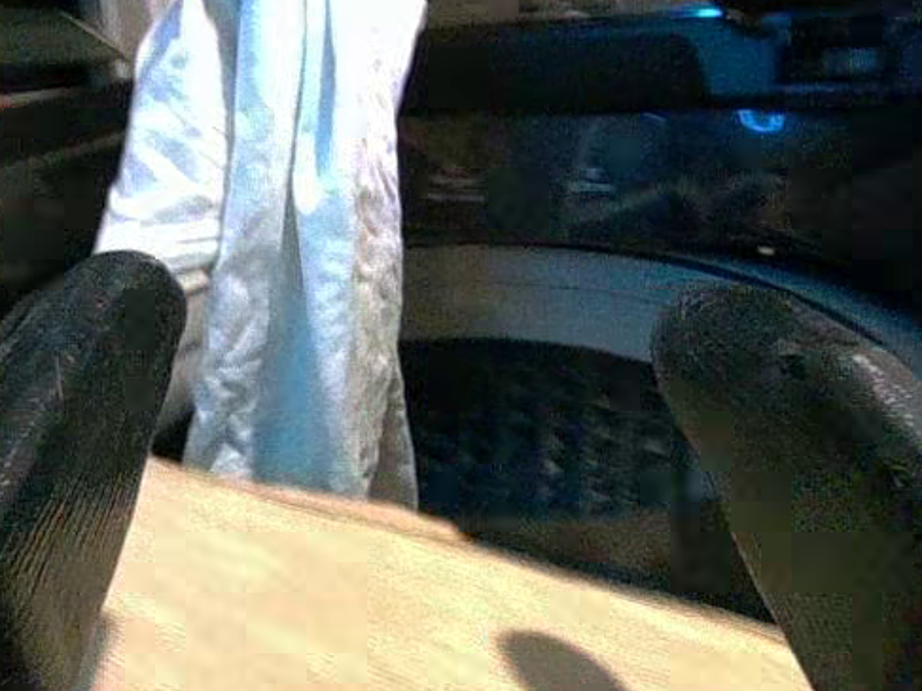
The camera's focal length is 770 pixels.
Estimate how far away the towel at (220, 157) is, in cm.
34.1
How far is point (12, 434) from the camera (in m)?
0.062
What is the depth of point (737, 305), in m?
0.088
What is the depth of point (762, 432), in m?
0.082
